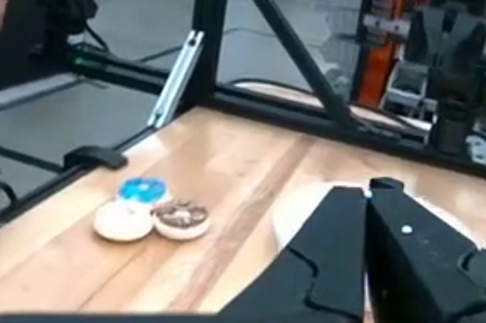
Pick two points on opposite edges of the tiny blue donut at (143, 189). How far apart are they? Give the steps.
Physical span ≈ 4.1 cm
Edge pixels: (119, 191), (165, 191)
Span in pixels = 165 − 119 = 46 px
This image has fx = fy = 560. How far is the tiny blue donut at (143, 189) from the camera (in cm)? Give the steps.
Depth = focal length × physical span / span in pixels = 560 × 4.1 / 46 = 49.9 cm
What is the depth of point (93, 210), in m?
0.489
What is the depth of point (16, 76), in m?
2.895
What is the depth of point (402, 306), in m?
0.077
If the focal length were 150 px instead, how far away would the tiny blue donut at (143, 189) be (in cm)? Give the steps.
Depth = focal length × physical span / span in pixels = 150 × 4.1 / 46 = 13.4 cm
